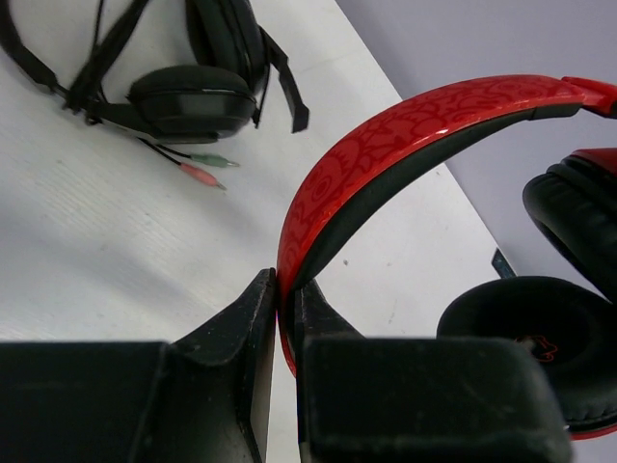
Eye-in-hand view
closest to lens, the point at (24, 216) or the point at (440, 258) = The point at (24, 216)
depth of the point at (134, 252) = 0.31 m
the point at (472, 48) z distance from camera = 0.39 m
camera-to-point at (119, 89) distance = 0.29 m
